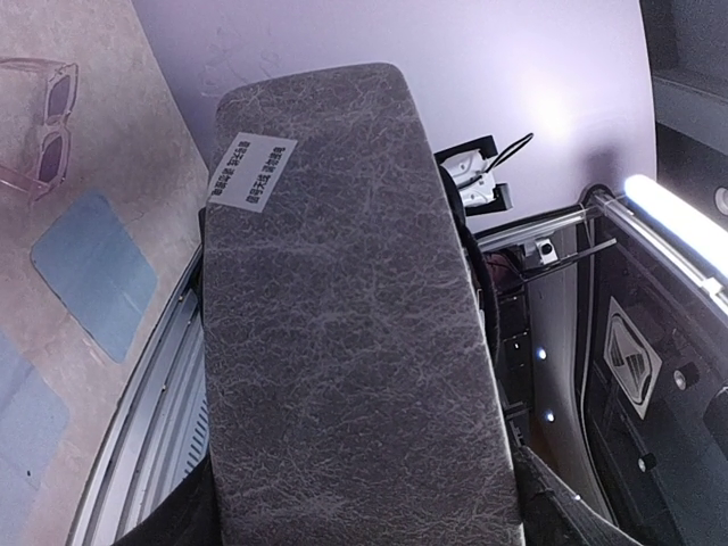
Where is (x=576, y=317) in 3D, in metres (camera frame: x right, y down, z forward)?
(2.450, 0.515, 4.223)

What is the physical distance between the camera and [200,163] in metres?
0.629

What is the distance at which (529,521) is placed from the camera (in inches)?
2.87

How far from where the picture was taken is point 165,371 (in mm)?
389

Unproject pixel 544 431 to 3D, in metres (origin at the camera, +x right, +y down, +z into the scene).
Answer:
(2.515, 2.221, 4.976)

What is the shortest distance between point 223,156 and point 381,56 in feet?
2.059

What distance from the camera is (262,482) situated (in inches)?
3.00

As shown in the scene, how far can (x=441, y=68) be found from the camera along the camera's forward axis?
2.135 feet

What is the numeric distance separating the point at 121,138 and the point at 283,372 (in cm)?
47.3

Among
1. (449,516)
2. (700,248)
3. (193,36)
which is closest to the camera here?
(449,516)

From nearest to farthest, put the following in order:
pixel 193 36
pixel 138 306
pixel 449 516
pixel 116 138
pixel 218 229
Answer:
pixel 449 516
pixel 218 229
pixel 138 306
pixel 116 138
pixel 193 36

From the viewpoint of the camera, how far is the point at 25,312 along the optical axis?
9.08 inches

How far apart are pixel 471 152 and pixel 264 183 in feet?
1.445

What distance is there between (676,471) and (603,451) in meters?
1.440

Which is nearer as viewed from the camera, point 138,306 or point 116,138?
point 138,306

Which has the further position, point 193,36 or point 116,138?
point 193,36

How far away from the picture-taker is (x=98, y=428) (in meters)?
0.270

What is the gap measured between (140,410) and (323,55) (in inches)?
23.91

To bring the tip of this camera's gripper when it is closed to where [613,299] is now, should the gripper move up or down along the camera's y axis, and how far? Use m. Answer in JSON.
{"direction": "down", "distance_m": 0.208}

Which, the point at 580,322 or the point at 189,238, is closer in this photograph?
the point at 189,238

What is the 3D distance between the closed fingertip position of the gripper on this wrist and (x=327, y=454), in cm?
2.2

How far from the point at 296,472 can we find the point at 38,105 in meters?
0.416

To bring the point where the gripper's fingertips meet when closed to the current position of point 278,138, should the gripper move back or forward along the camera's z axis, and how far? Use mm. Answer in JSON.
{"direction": "forward", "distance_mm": 22}

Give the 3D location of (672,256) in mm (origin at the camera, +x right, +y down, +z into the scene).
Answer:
(524, -29, 546)

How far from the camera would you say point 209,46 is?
1.956 ft

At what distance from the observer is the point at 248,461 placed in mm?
78

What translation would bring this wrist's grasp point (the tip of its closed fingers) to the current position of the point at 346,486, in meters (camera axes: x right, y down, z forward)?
(-0.005, -0.007, -0.019)
